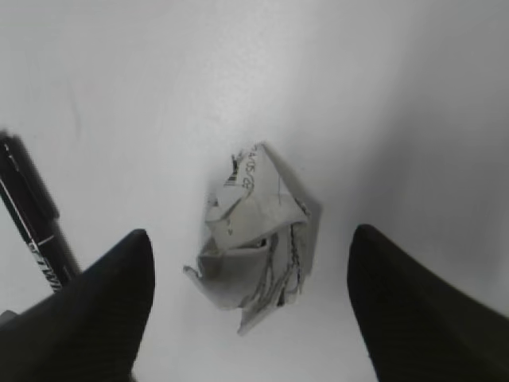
Sideways direction for the black pen seen at column 34, row 214 to reach alignment with the gripper, in image terms: right.
In the frame, the small white-grey waste paper seen at column 250, row 260 relative to the black pen seen at column 34, row 214 is on the right.
